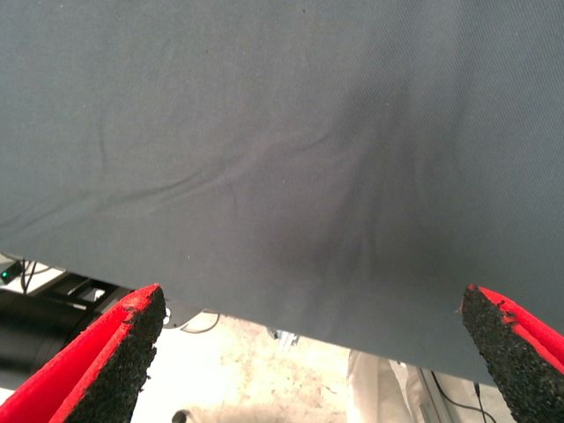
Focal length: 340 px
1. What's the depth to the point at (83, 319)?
18.9 in
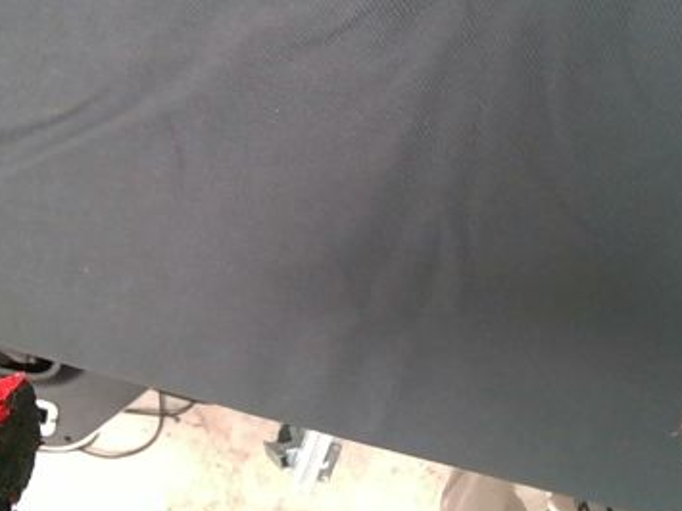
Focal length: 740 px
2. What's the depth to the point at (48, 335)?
9.3 in
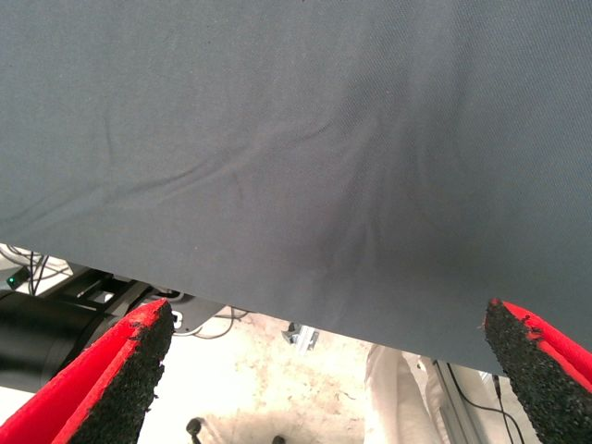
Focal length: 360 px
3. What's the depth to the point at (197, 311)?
38.3 in
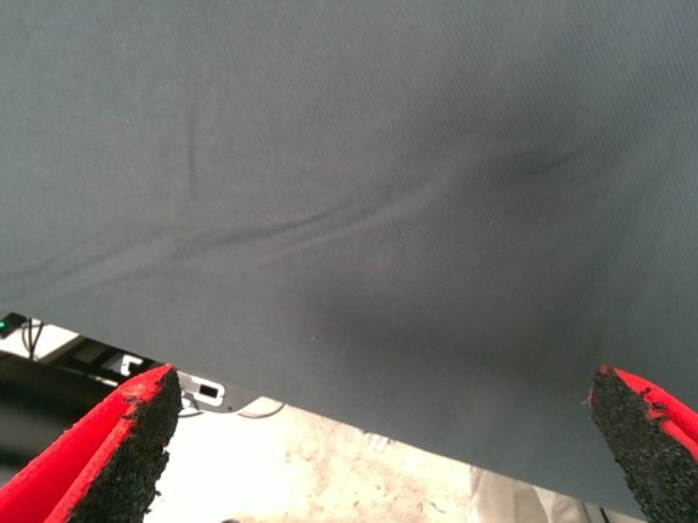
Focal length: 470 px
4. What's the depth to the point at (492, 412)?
7.5 in
